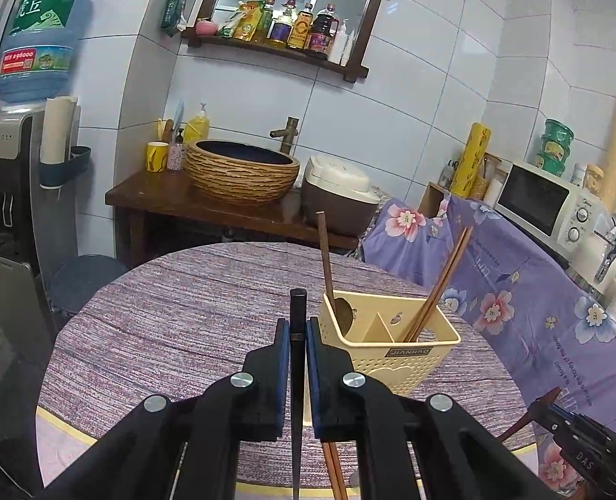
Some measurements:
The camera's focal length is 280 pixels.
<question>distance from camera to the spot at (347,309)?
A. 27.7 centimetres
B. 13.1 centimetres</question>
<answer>A</answer>
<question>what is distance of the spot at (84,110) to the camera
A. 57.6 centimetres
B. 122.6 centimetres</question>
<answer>A</answer>
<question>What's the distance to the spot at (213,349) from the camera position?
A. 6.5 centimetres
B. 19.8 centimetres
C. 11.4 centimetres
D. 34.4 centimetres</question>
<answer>D</answer>
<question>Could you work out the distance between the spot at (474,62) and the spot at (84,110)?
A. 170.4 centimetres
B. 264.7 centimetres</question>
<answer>A</answer>
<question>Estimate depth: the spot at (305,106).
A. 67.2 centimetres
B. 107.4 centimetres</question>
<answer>B</answer>
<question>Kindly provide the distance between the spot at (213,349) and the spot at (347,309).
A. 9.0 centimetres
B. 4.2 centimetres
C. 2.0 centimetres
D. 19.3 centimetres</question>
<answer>D</answer>
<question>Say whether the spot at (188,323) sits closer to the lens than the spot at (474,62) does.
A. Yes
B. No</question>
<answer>A</answer>
